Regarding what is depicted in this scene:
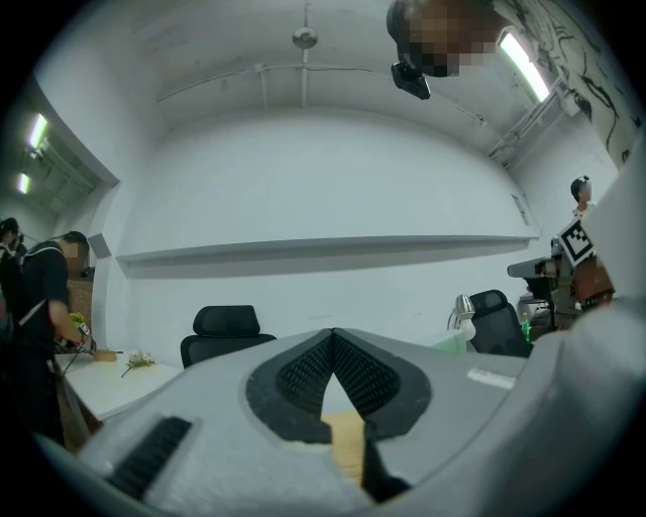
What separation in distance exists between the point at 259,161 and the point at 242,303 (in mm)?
944

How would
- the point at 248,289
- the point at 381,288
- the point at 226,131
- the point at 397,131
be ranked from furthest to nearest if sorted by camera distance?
the point at 397,131
the point at 226,131
the point at 381,288
the point at 248,289

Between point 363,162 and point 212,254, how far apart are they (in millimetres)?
1217

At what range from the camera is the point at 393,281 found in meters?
0.926

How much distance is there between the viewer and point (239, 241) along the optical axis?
738mm

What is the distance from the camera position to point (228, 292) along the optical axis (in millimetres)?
794

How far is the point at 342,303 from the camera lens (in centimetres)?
85.5

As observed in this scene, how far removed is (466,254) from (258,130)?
6.885 feet

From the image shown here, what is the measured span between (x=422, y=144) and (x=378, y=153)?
0.690 meters

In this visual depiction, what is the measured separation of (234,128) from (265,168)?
72.2cm

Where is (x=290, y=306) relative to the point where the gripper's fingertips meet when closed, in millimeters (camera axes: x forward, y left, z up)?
(707, 216, -229)

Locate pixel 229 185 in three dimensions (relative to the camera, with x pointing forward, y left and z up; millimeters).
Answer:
(833, 630, 459)

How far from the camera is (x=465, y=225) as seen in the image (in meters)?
0.964

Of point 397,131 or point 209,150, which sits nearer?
point 209,150

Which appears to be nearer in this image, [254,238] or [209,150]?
[254,238]

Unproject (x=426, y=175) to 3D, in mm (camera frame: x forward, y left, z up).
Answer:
(1064, -836, 685)

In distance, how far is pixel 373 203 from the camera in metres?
0.898

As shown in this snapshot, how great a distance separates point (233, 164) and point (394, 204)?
1.146 m

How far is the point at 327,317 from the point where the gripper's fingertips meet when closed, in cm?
77.2

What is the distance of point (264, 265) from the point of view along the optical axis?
86.6cm

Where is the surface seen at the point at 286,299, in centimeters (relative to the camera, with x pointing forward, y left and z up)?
(82.6, 23.2, -24.5)

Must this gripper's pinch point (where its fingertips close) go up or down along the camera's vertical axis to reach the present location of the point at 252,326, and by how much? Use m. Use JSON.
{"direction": "down", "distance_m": 0.305}

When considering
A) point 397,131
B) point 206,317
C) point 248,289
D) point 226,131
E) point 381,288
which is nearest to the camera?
point 206,317

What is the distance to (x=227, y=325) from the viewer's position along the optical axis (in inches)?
25.81

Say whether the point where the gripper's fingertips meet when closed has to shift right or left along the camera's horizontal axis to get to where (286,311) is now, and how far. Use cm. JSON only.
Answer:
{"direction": "left", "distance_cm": 23.7}

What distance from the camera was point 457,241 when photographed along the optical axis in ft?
3.462
